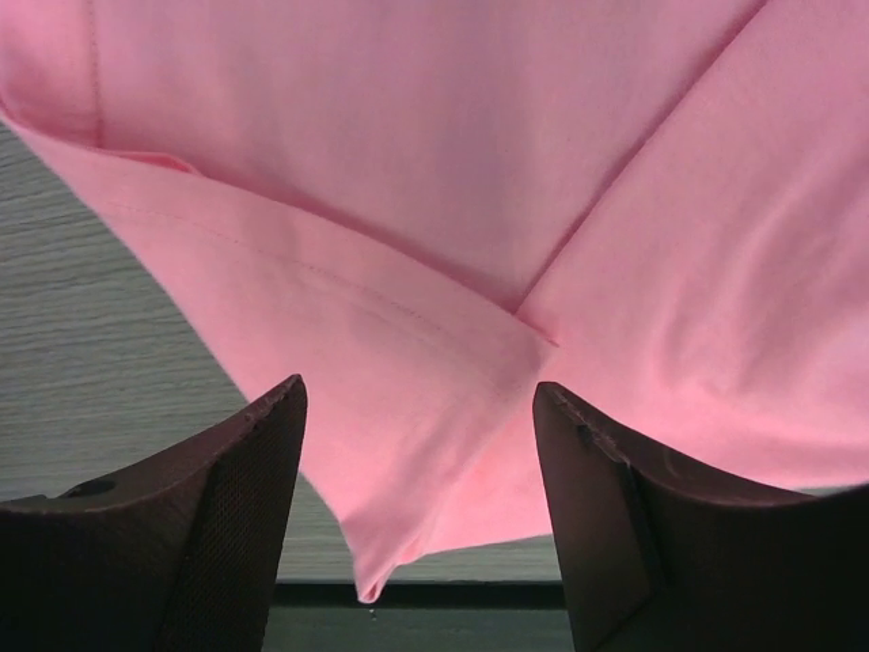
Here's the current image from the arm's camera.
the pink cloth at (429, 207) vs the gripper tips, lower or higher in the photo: higher
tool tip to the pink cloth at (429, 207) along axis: 4cm
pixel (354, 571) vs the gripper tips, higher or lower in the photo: lower
